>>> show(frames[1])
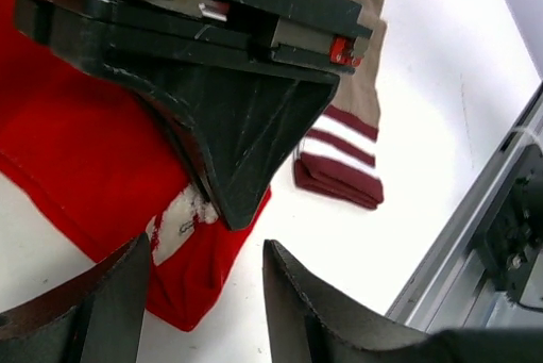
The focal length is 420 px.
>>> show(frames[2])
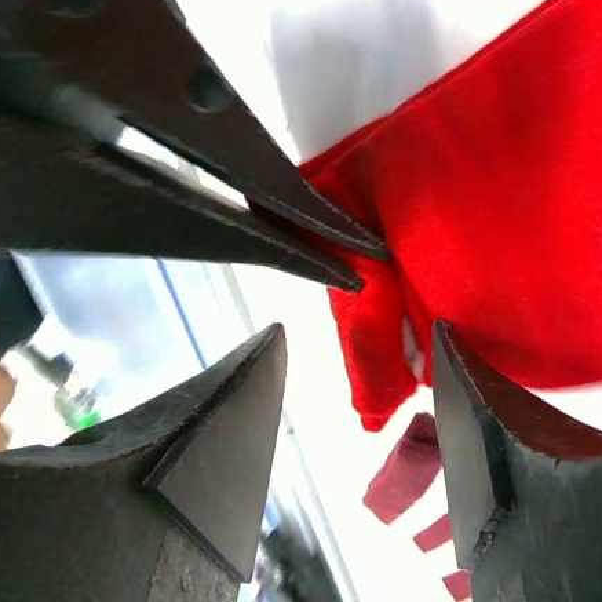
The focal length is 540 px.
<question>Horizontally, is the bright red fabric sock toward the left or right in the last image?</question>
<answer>right</answer>
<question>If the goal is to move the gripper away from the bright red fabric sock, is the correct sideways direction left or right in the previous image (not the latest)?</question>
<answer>right</answer>
